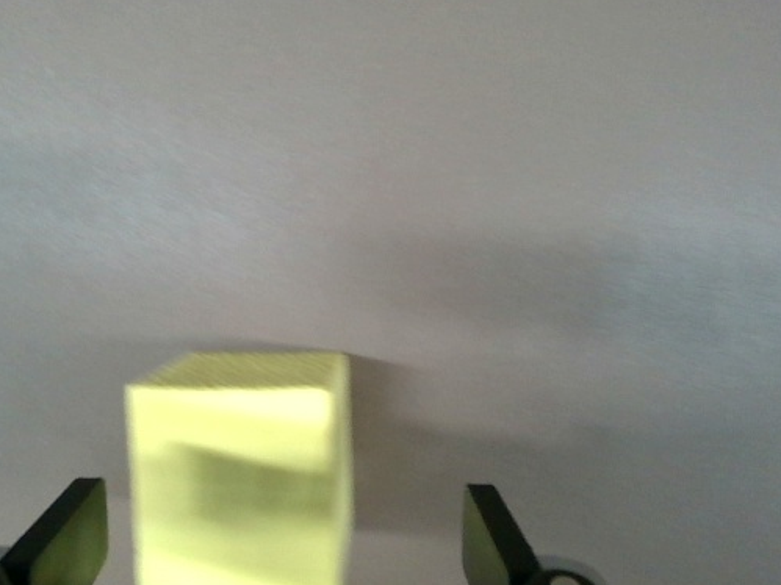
Operator: From where this photo was taken, how far away is the yellow block?
Robot: 0.172 meters
Operator: Identify whether the yellow block is left or right of the gripper in the image.
Robot: left
